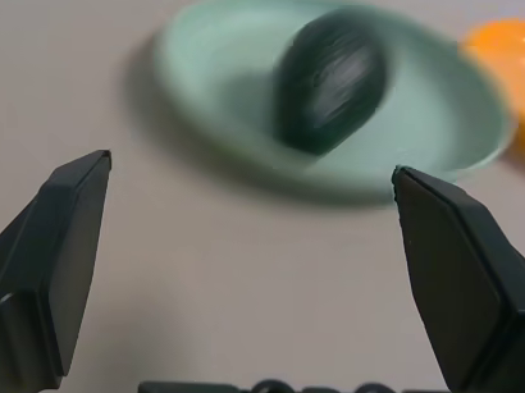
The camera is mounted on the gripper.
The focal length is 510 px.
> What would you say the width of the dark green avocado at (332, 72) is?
Around 2.0 in, I'd say.
